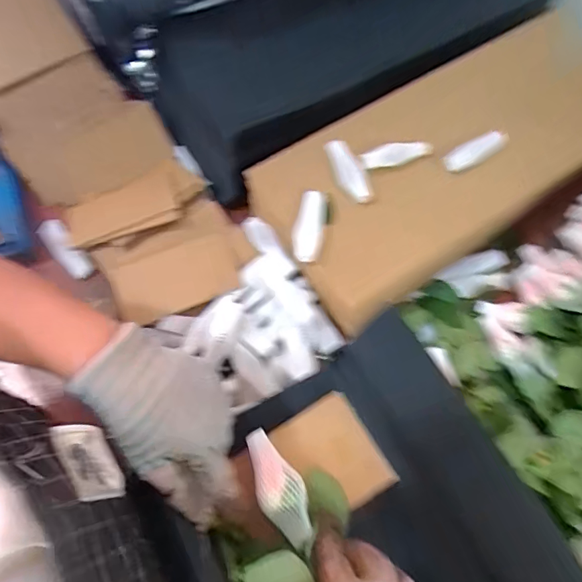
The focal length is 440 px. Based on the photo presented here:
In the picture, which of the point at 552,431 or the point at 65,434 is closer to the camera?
the point at 65,434

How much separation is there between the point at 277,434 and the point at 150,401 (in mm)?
121

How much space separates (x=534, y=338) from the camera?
505mm

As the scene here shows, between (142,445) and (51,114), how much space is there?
45.8cm

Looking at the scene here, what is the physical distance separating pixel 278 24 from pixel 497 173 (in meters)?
0.428

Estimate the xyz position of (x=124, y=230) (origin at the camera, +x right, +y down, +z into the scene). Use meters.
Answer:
(-0.202, -0.074, 0.530)

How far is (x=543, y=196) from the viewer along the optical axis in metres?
0.531

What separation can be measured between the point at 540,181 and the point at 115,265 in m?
0.515

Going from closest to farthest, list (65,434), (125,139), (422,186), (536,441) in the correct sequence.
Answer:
(65,434)
(536,441)
(422,186)
(125,139)

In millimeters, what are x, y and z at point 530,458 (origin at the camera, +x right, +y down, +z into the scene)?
(231, 161, 422)

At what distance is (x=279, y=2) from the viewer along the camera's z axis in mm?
651

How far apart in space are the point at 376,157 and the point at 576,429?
36.1cm

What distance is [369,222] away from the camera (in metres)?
0.498

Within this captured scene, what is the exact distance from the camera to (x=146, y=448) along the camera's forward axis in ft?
0.896

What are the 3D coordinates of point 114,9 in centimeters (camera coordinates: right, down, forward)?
(-20.5, -32.7, 50.8)

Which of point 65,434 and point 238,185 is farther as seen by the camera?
point 238,185

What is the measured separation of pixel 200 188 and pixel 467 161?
327 mm

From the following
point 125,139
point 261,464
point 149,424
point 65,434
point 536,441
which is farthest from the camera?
point 125,139

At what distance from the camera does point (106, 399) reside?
10.60 inches

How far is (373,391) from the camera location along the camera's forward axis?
338 millimetres

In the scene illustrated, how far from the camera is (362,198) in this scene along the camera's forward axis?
0.496m

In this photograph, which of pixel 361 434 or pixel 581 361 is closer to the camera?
pixel 361 434

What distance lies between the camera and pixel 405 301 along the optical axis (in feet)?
1.718
